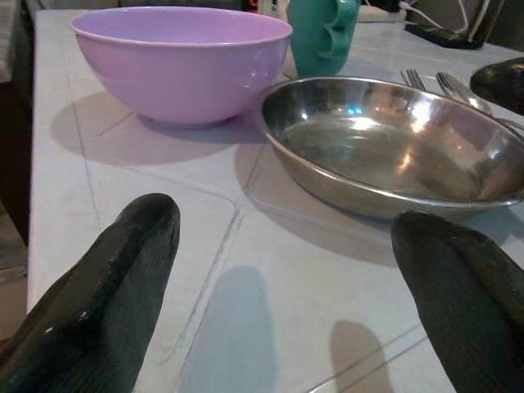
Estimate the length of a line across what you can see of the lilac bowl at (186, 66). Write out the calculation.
Actual size ≈ 11.4 cm
Endpoints: (89, 63), (279, 70)
Size in the image = √((279 - 89)² + (70 - 63)²) = 190 px
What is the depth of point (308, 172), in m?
0.157
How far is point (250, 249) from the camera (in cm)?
14.9
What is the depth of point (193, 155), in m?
0.210
